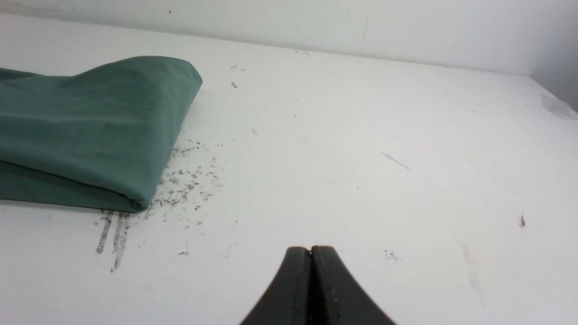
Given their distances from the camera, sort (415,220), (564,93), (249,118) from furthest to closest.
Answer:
(564,93), (249,118), (415,220)

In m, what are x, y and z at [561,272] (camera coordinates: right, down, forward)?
(0.204, 0.080, 0.317)

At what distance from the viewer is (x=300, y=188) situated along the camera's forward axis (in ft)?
1.187

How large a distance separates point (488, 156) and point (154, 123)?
34.5 centimetres

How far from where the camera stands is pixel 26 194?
0.297 m

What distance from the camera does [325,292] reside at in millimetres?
88

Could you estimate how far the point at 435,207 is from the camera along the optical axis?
0.365 metres

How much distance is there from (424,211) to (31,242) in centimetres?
30.0

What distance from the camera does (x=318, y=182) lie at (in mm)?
373

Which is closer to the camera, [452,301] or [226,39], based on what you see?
[452,301]

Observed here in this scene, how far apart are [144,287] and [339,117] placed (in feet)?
0.988

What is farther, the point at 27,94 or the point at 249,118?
the point at 249,118

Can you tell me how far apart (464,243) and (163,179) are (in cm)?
25.3

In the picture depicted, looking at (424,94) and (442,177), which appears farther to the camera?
(424,94)

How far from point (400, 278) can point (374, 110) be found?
0.263 m

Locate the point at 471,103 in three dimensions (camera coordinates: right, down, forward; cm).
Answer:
(23.6, -9.0, 55.9)

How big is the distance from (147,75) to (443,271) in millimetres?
312

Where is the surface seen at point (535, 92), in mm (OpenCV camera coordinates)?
(355, -115, 614)

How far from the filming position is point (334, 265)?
0.335ft

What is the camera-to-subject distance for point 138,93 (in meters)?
0.375

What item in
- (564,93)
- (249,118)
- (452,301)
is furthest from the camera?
(564,93)

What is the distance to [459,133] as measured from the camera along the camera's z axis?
483 mm

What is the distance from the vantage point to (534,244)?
341mm
